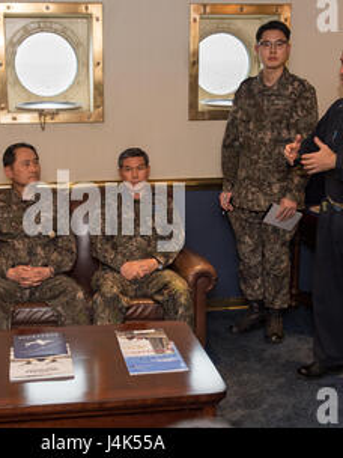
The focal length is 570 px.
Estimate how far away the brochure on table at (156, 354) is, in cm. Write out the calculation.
Endpoints: (115, 331), (188, 370)
Real span ≈ 31.1 cm
Span in the image = √((188 − 115)² + (370 − 331)²) = 83 px
Distance = focal length × real span ÷ span in the image = 570 × 31.1 ÷ 83 = 213.6 cm
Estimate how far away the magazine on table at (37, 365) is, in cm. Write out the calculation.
Endpoints: (8, 365), (73, 360)
Real span ≈ 23.1 cm
Span in the image = √((73 − 8)² + (365 − 360)²) = 65 px
Distance = focal length × real span ÷ span in the image = 570 × 23.1 ÷ 65 = 202.6 cm
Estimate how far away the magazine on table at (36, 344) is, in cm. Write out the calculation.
Endpoints: (12, 348), (67, 343)
Real span ≈ 21.7 cm
Span in the image = √((67 − 12)² + (348 − 343)²) = 55 px
Distance = focal length × real span ÷ span in the image = 570 × 21.7 ÷ 55 = 224.9 cm
